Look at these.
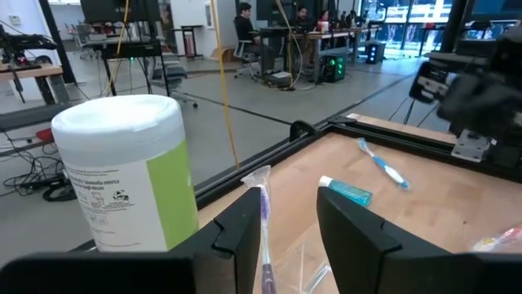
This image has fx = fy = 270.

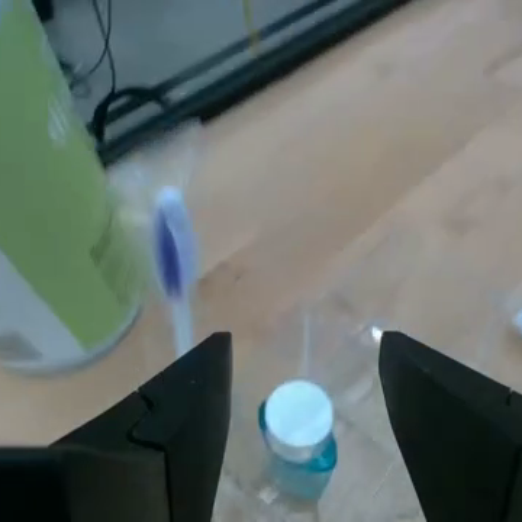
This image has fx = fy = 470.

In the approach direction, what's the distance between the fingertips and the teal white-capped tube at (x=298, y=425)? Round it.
Looks like 3 centimetres.
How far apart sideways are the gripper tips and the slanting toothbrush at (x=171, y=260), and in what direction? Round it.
4 centimetres left to line up with the slanting toothbrush at (x=171, y=260).
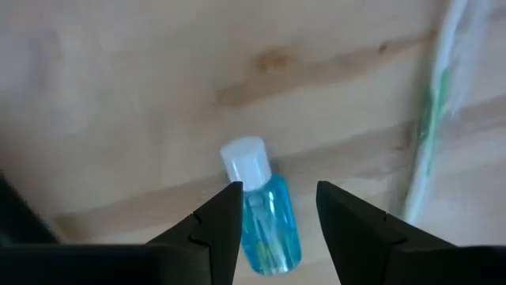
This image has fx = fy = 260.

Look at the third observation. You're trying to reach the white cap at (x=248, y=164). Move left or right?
I'm going with left.
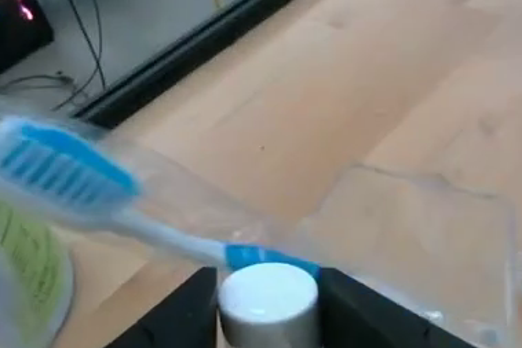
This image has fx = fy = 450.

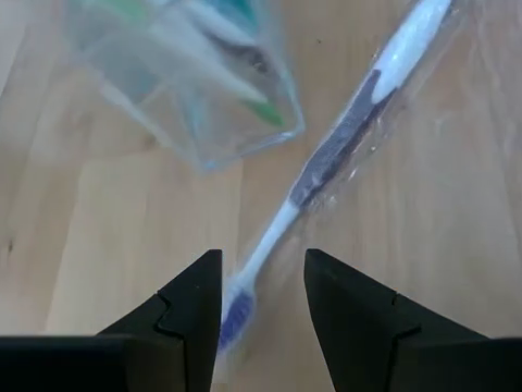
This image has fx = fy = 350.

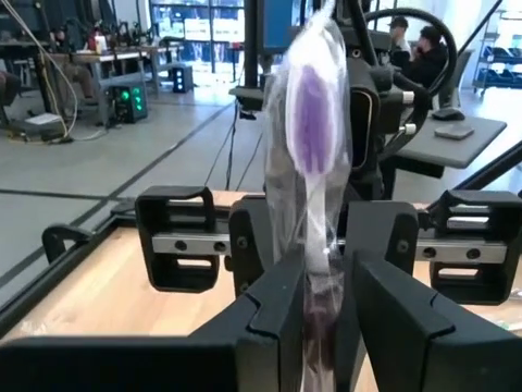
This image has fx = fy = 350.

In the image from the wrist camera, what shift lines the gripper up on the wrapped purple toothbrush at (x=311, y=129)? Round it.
Adjust 0 centimetres left and 4 centimetres up.
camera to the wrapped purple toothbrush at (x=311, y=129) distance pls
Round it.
11 centimetres.
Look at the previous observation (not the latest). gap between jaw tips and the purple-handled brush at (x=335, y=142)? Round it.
6 centimetres from the fingertips.
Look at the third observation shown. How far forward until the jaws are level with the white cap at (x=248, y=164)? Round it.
I'd say 2 centimetres.
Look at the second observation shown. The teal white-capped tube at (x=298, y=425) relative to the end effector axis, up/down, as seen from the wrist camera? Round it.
Nudge it 5 centimetres down.
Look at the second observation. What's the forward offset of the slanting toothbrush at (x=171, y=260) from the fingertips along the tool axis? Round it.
Estimated 3 centimetres.
